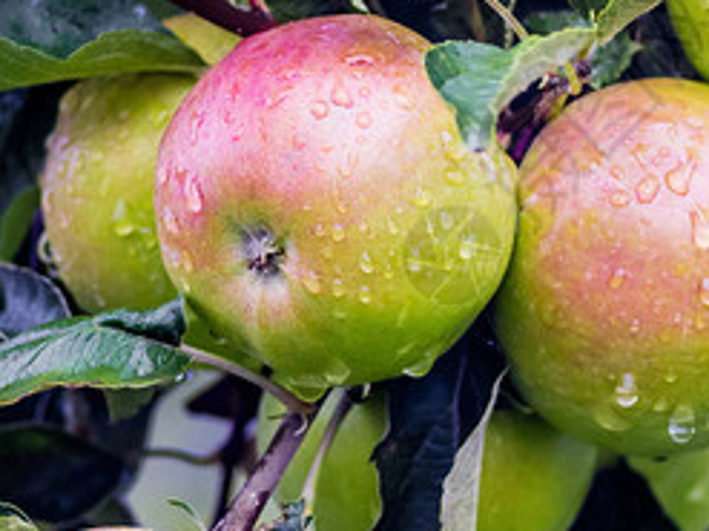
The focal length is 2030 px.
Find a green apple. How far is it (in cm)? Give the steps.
Location: (331, 205)
Endpoints: (245, 41), (420, 374)
Apparent span = √((420 - 245)² + (374 - 41)²) = 376 px
Real span ≈ 7.2 cm
Distance = focal length · real span / apparent span = 2030 · 7.2 / 376 = 38.9 cm
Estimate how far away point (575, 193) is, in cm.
40.8
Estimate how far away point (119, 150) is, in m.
0.442
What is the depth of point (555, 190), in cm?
41.0
